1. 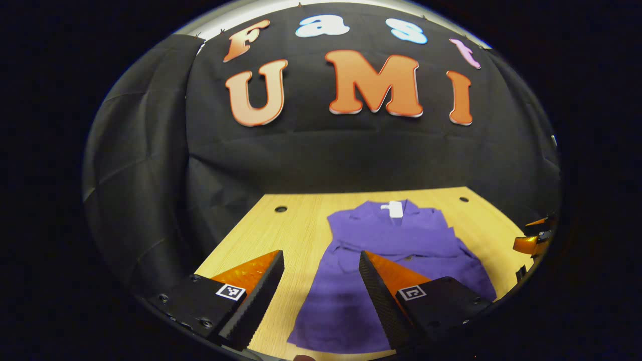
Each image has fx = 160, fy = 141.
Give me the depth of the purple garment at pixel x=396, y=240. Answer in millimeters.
Somewhere near 407 mm.
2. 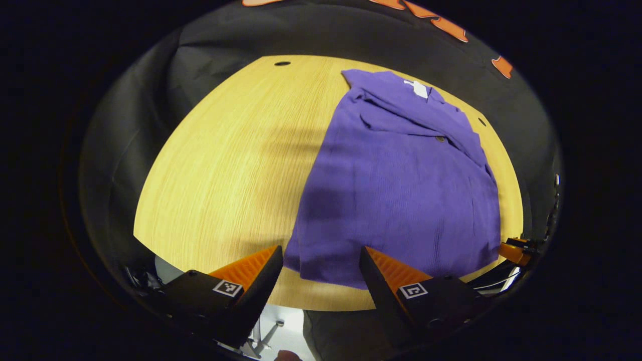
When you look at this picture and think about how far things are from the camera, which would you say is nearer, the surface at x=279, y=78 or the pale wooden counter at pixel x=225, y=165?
Pretty sure it's the pale wooden counter at pixel x=225, y=165.
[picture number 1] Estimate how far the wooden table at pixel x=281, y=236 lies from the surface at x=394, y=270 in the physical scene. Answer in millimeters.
My estimate is 446 mm.
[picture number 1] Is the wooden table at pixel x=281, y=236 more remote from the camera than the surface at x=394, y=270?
Yes.
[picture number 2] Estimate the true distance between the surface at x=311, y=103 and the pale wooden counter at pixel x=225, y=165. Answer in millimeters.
Around 202 mm, point to point.
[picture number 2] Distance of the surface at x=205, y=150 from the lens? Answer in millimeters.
Maybe 207 mm.
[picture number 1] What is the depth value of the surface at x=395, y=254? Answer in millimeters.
Around 349 mm.
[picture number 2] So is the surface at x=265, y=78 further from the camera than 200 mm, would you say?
Yes.
